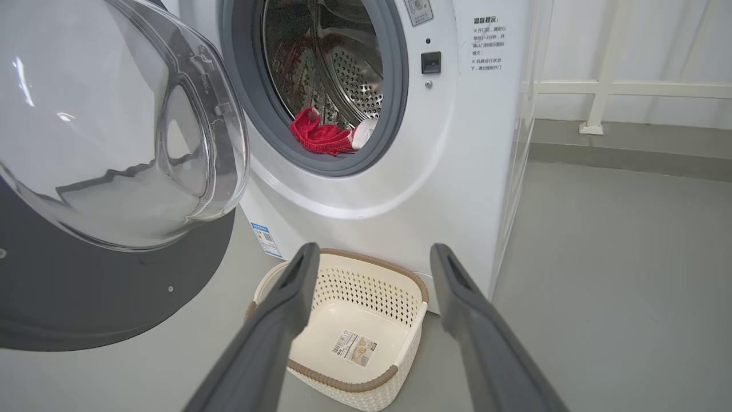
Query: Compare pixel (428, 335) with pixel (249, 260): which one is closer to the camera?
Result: Pixel (428, 335)
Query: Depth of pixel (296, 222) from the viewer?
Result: 63.0 centimetres
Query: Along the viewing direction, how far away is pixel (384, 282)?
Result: 56.6 centimetres
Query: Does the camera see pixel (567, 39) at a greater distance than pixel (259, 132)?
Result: Yes
